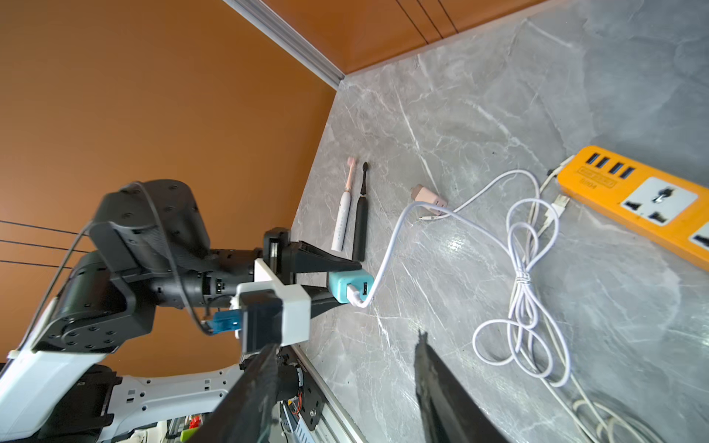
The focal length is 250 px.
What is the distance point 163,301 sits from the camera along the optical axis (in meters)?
0.243

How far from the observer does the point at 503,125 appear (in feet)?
1.257

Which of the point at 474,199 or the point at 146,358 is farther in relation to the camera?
the point at 146,358

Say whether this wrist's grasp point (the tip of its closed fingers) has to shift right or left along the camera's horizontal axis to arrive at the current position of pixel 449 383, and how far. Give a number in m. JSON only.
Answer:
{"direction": "right", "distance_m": 0.030}

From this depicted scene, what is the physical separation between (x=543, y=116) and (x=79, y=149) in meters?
0.859

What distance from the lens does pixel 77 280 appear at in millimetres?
229

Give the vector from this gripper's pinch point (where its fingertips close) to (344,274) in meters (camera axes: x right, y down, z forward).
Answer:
(-0.003, 0.006, 0.163)

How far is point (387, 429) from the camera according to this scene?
0.398 metres

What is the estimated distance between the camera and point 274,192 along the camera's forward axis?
78.3cm

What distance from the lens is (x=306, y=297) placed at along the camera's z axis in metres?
0.181

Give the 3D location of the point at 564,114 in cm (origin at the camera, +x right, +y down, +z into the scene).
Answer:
(28.8, -12.5, 32.8)

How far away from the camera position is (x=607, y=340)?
0.252 m

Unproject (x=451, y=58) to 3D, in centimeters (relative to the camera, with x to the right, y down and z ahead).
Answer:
(20.6, -29.1, 48.9)

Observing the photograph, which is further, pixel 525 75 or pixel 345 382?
pixel 345 382

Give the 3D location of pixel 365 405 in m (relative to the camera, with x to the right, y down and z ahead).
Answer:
(0.033, 0.312, 0.438)

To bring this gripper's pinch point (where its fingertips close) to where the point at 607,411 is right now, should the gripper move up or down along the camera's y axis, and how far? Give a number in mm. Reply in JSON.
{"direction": "down", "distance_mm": 120}

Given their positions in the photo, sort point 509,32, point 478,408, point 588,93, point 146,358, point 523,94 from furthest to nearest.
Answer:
point 146,358 > point 509,32 > point 523,94 > point 588,93 > point 478,408

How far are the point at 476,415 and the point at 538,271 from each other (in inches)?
12.56

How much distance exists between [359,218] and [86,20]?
2.173ft

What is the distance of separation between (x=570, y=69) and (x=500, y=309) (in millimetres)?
317

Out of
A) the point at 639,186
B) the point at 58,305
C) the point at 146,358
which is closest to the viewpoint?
the point at 58,305

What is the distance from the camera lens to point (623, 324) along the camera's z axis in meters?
0.248

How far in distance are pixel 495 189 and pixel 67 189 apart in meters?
0.829

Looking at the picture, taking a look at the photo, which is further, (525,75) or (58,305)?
(525,75)

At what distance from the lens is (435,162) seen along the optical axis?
0.455m

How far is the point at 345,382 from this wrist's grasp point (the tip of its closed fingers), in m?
0.462

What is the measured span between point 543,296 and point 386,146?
1.271 feet
